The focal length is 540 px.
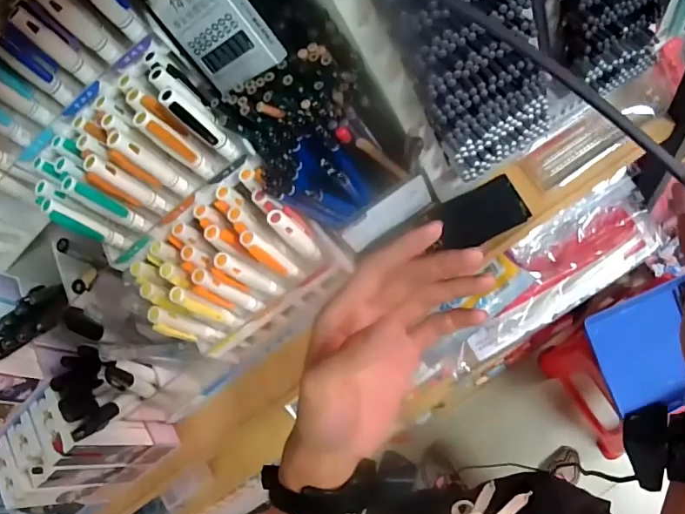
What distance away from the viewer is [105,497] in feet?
1.626

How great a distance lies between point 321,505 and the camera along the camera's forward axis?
0.350 m

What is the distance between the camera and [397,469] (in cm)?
36.5

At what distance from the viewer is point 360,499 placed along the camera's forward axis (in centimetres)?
36.4

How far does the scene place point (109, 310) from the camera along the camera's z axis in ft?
1.422

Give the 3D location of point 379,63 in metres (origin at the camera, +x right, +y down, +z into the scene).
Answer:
(0.022, -0.130, 0.344)

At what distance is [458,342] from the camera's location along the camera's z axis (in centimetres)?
65.1

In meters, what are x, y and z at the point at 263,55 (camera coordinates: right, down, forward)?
(-0.052, -0.131, 0.328)

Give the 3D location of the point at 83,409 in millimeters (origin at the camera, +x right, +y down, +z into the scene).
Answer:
(-217, 116, 394)

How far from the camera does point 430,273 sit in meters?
0.317

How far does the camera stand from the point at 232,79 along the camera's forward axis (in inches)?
13.76

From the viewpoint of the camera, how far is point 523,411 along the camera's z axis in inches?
53.67
